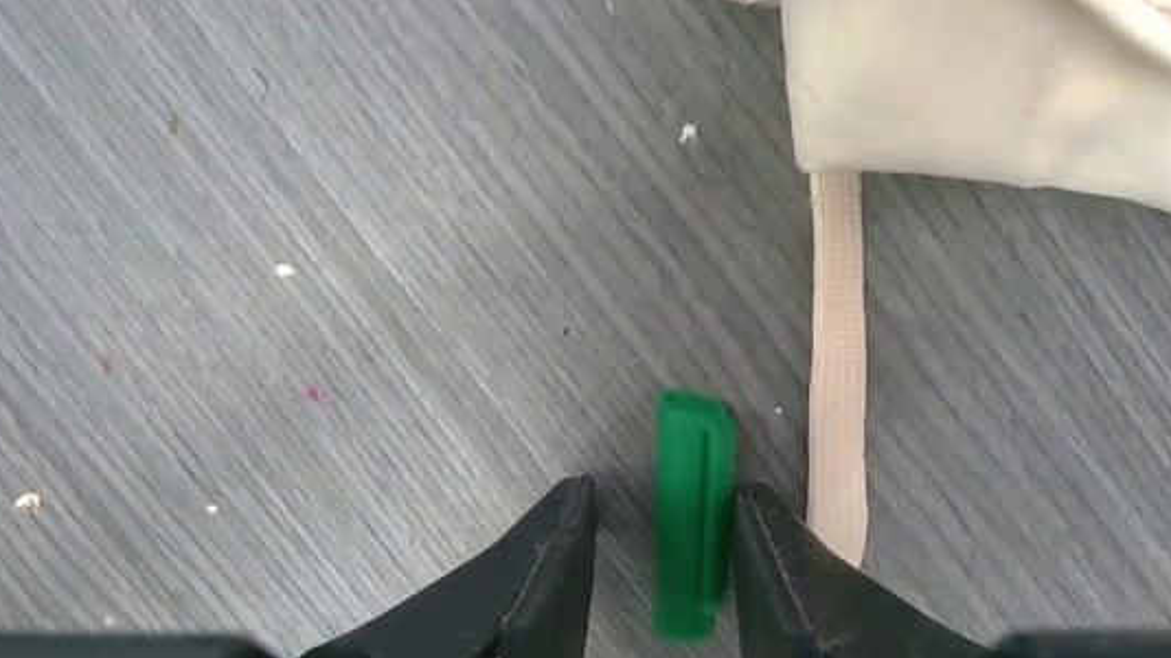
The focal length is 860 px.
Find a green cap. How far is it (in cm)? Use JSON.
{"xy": [694, 516], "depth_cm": 14.7}
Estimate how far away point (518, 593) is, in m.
0.09
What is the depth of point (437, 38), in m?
0.14
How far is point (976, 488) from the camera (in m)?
0.15
